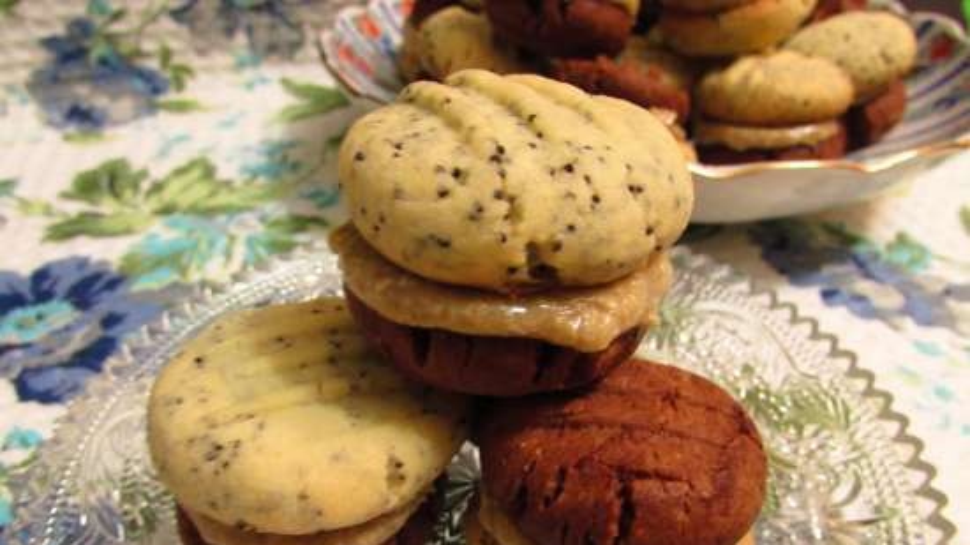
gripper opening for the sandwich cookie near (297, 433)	1.8 inches
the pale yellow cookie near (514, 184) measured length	1.9 inches
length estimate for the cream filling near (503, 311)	1.7 inches
